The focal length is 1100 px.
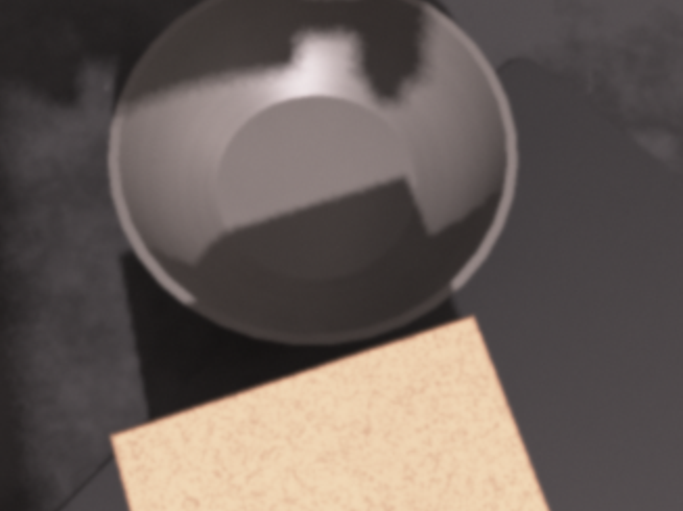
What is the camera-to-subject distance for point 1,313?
1.200 feet

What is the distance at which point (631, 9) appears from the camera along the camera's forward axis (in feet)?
1.326

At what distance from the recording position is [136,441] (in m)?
0.272

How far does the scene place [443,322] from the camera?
1.193ft

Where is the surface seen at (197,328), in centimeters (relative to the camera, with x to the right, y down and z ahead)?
(-4.7, 2.4, 36.4)

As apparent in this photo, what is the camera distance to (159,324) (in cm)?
36.5

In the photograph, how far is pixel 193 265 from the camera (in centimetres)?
35.0

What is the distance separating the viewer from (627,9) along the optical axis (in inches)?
15.92

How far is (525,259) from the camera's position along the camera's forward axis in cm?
37.1

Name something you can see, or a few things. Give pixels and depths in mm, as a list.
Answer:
- bowl (312, 157): 378 mm
